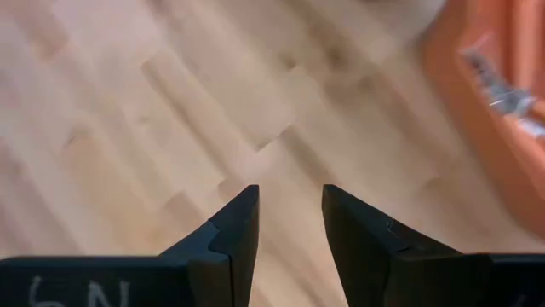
**Question:** Please determine how far apart the spot at x=301, y=108 and the spot at x=477, y=132 are. Answer in centimetres.
**Answer:** 16

**Question:** What's the depth of the spot at x=471, y=190 in this frame in centimetres?
**Answer:** 26

**Question:** Is the spot at x=477, y=132 set back farther from the camera than the spot at x=162, y=91? (Y/N)
**Answer:** N

**Question:** Estimate depth: the spot at x=278, y=198. Answer in centimetres.
**Answer:** 28

**Question:** i need the depth for the spot at x=180, y=203
Answer in centimetres.
**Answer:** 29

**Question:** Could you work out the distance between the spot at x=180, y=203 and the spot at x=471, y=190 in centimetres?
**Answer:** 29

